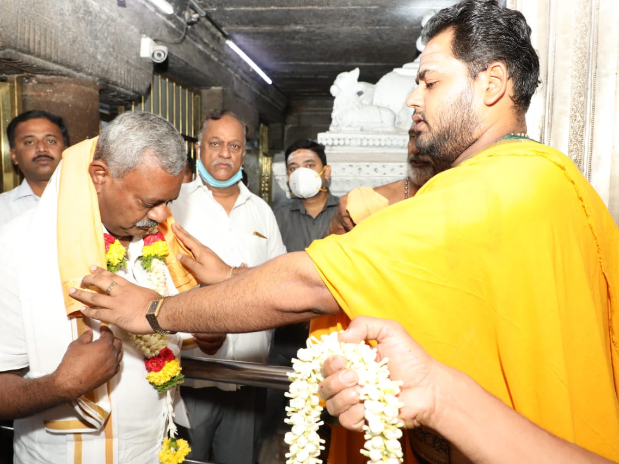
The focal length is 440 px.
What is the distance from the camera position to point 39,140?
10.4 ft

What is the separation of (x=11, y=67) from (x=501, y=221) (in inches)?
154

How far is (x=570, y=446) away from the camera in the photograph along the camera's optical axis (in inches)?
34.8

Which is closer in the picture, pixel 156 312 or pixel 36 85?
pixel 156 312

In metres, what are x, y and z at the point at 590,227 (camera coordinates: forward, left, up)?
(1.26, -0.80, 0.01)

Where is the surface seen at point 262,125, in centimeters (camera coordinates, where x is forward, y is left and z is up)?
(1149, 126, 282)

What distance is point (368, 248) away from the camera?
1.08m

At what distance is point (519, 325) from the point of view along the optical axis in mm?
1094

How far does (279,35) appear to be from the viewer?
723 centimetres

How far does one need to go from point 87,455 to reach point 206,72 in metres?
6.24

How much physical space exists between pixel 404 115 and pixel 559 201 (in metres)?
3.00

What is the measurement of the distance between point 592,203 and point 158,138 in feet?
4.91

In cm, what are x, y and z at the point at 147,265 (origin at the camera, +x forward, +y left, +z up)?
(188, 71, -14)

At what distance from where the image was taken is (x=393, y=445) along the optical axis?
0.85m

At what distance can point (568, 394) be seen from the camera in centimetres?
109

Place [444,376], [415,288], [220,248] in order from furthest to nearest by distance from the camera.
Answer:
[220,248] → [415,288] → [444,376]

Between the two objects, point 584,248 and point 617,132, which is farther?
point 617,132

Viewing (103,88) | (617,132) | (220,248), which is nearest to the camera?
(617,132)

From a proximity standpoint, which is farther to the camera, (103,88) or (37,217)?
(103,88)

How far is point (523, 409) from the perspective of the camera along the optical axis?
43.3 inches

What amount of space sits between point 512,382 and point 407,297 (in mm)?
348

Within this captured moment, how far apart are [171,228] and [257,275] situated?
3.28 ft

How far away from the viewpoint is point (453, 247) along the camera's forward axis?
41.9 inches
